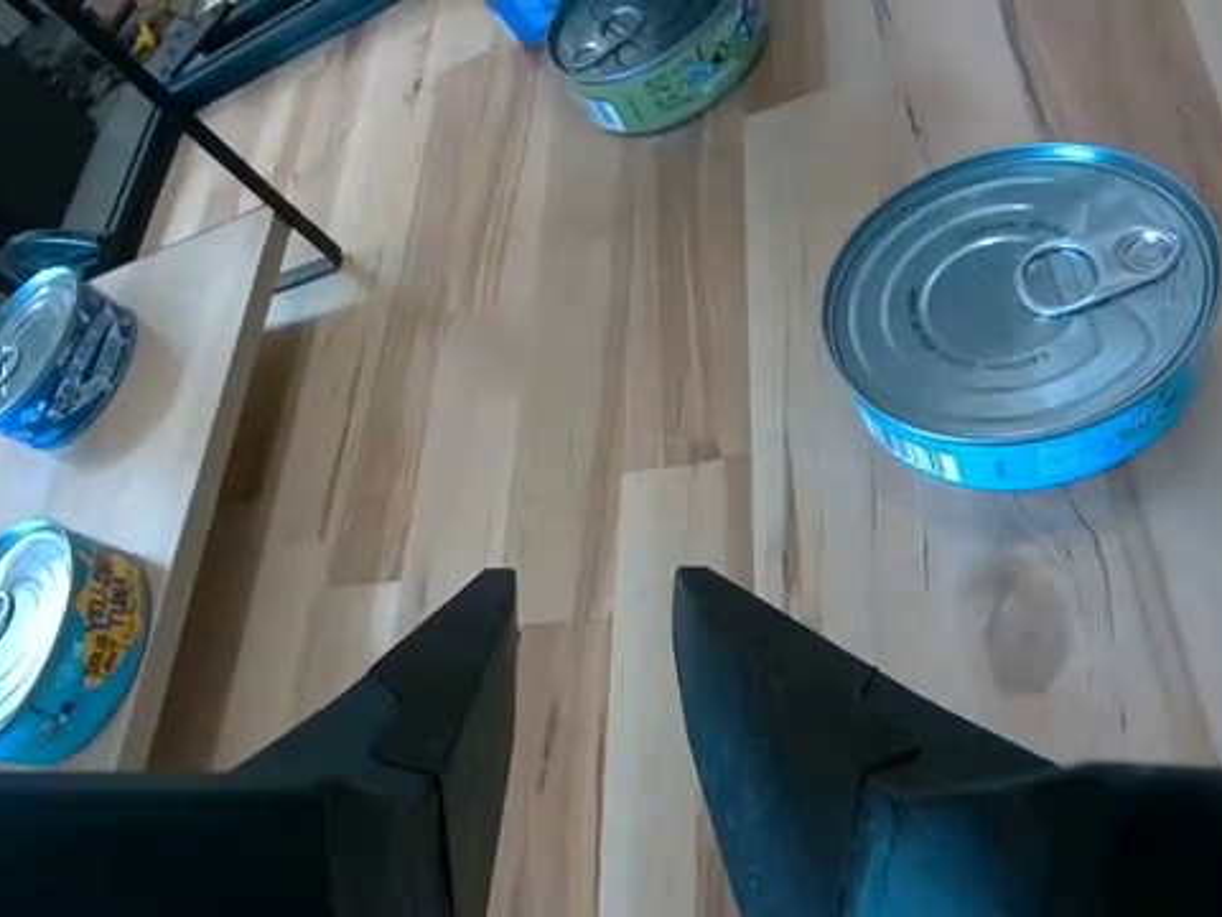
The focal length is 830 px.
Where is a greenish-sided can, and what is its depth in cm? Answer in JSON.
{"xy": [653, 54], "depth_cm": 30.8}
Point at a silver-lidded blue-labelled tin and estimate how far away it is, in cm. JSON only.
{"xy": [1024, 289], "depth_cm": 19.9}
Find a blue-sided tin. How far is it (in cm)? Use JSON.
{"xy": [42, 638], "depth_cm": 27.7}
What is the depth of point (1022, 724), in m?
0.19
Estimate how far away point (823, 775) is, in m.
0.07
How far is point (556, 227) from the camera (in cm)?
34.3
